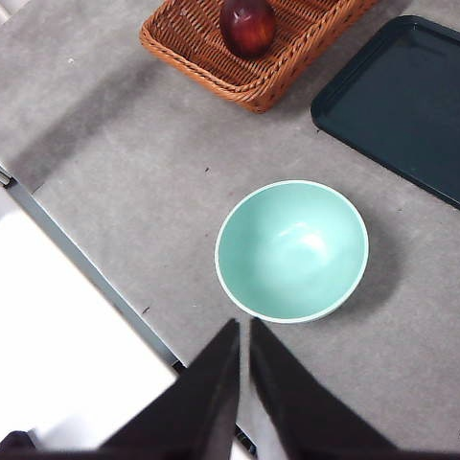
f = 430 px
### Could you tell me the width of the teal bowl? Answer in m. Roughly is fine.
0.12

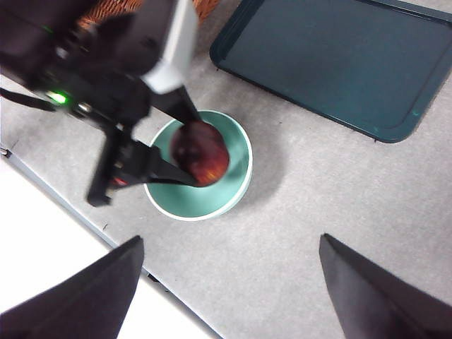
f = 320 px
### Could you tell me the width of the dark red fruit? Answer in m. Roughly is fine.
0.06

